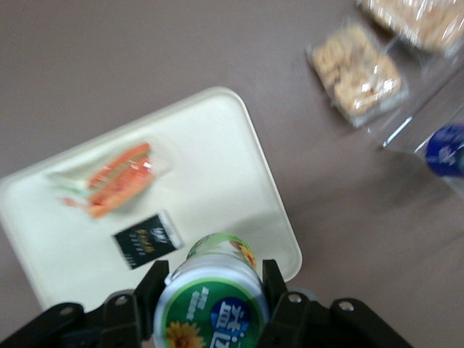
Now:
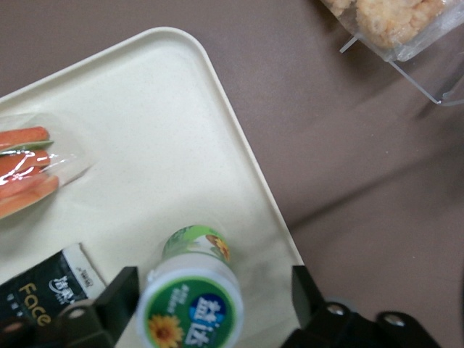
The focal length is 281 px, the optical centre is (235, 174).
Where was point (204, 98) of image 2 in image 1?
[241, 131]
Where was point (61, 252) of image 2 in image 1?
[157, 215]
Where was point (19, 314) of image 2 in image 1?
[136, 244]
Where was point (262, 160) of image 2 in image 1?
[274, 170]
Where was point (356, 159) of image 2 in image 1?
[334, 174]
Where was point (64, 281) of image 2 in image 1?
[158, 230]
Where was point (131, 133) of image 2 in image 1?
[197, 149]
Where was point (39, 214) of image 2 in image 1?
[143, 192]
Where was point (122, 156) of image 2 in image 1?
[191, 162]
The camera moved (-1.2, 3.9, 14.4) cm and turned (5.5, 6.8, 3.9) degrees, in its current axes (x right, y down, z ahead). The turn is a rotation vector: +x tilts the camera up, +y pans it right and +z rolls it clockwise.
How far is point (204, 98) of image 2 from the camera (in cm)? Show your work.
Match in image 1: (241, 131)
Lens distortion: small
With the camera's turn undone = (241, 131) rotated by (-5.5, -6.8, -3.9) degrees = (206, 159)
Disparity in y = 159 - 98 = 61 px
Pixels from centre = 159 - 174 = -15 px
Depth = (focal length * move down - pixels from centre * move ahead) / disparity = (281 * 3.9 - (-15) * 14.4) / 61 = (1095.9 - (-216)) / 61 = 1311.9 / 61 = 21.5 cm
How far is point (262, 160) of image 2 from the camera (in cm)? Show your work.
Match in image 1: (274, 170)
Lens distortion: small
With the camera's turn undone = (274, 170) rotated by (-5.5, -6.8, -3.9) degrees = (241, 195)
Disparity in y = 195 - 160 = 35 px
Pixels from centre = 195 - 174 = 21 px
Depth = (focal length * move down - pixels from centre * move ahead) / disparity = (281 * 3.9 - 21 * 14.4) / 35 = (1095.9 - 302.4) / 35 = 793.5 / 35 = 22.7 cm
